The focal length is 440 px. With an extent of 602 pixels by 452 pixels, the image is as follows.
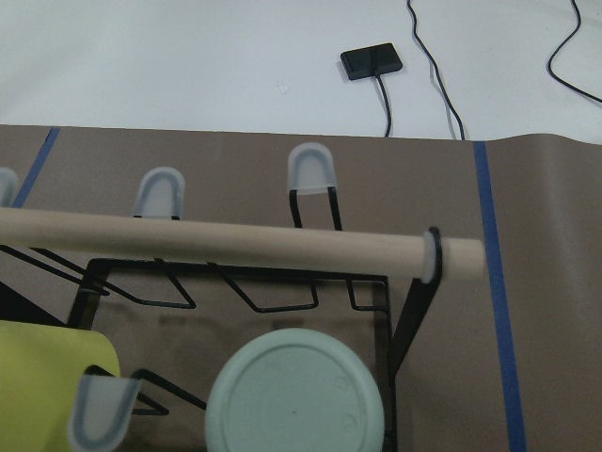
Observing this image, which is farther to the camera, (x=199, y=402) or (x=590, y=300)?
(x=590, y=300)

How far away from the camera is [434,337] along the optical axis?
30.3 cm

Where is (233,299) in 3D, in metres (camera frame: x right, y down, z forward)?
(-0.050, 0.054, 0.326)

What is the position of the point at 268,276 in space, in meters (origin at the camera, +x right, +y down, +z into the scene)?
(-0.025, 0.037, 0.332)

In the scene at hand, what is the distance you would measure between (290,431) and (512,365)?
21.2 cm

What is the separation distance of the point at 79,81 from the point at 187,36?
169 mm

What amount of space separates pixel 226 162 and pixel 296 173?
0.22 metres

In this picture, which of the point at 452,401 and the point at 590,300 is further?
the point at 590,300

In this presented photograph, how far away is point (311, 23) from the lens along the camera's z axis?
2.130ft

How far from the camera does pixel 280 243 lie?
0.14 metres

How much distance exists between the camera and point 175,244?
5.85 inches

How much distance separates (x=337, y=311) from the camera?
315 millimetres

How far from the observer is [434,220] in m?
0.35

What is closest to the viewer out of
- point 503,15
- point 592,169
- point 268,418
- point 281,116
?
point 268,418

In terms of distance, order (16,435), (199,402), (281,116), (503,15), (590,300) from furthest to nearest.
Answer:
(503,15) → (281,116) → (590,300) → (199,402) → (16,435)

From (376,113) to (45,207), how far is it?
0.38 m

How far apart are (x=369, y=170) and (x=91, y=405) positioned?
0.29m

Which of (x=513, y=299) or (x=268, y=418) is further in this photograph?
(x=513, y=299)

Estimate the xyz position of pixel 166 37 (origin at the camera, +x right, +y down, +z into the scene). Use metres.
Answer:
(-0.203, -0.286, 0.656)

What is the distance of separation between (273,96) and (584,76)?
0.40 meters

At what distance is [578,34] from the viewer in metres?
0.60

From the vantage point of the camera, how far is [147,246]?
0.15 m

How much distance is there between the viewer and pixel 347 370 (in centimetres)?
14.5
